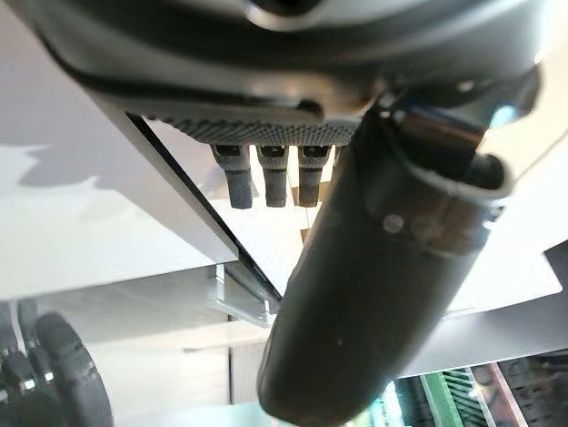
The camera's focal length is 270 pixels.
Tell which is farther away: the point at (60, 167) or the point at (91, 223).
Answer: I think the point at (91, 223).
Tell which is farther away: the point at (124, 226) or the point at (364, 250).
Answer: I think the point at (124, 226).
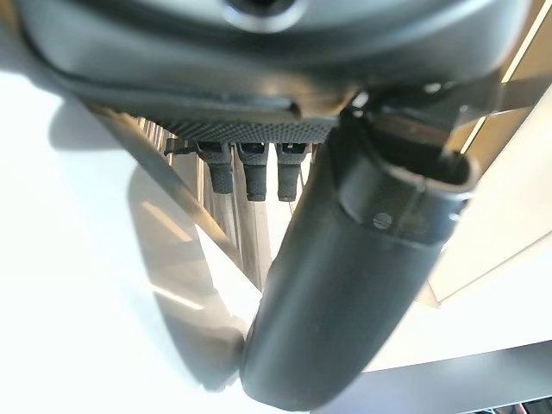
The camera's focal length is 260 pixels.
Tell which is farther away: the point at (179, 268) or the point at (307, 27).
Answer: I think the point at (179, 268).
